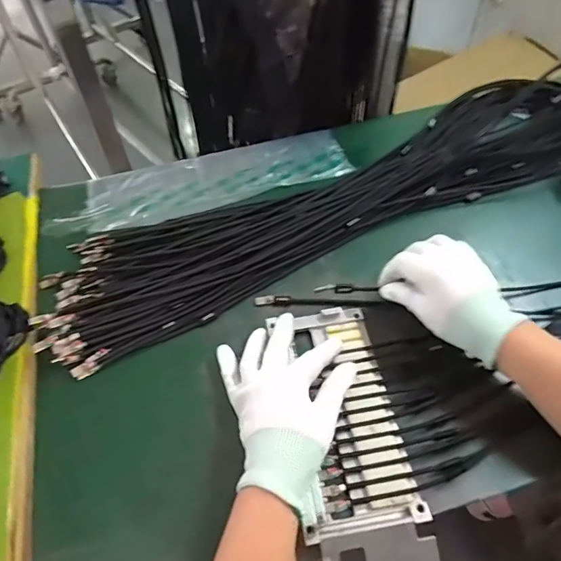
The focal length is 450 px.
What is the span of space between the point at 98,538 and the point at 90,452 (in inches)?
2.56

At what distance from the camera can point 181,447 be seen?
1.332 feet

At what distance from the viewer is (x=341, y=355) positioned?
43.4 centimetres

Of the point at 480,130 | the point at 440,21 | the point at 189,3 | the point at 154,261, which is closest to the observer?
the point at 154,261

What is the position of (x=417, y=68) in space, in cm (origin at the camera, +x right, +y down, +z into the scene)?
(57.1, -88.5, 187.5)

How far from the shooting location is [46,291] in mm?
506

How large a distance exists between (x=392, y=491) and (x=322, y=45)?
20.31 inches

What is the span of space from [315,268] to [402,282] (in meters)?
0.11

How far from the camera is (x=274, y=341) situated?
42.4 centimetres

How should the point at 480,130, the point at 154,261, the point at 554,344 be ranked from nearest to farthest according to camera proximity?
the point at 554,344 → the point at 154,261 → the point at 480,130

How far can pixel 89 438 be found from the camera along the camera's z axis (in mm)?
382

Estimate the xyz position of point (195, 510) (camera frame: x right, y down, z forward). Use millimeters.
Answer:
(-73, 197, 385)

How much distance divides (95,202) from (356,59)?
0.39 metres

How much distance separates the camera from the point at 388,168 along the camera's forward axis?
553mm

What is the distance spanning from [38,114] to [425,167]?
1.84 meters

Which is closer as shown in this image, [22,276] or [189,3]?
[22,276]

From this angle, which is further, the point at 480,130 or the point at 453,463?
the point at 480,130

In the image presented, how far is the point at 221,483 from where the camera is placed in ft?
1.31

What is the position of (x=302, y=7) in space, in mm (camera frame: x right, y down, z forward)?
(26, -318, 521)

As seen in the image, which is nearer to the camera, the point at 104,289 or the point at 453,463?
the point at 453,463

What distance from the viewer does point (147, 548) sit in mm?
358

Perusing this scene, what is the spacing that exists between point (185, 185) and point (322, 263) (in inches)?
8.31

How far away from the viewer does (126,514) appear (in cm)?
36.7
